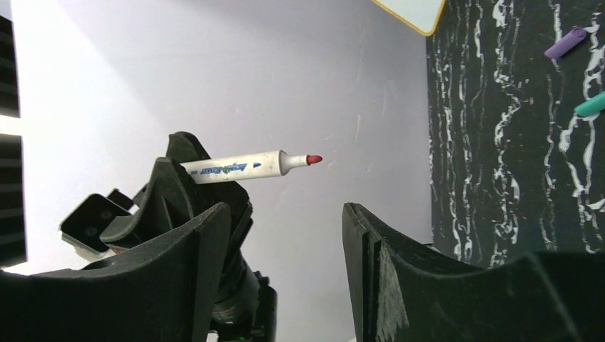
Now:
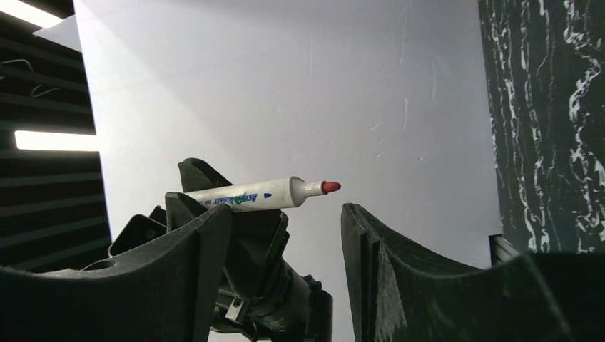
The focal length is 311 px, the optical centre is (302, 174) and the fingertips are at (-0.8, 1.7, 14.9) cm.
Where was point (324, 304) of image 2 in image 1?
[269, 299]
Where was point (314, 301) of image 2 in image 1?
[262, 295]
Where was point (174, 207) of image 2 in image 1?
[162, 173]
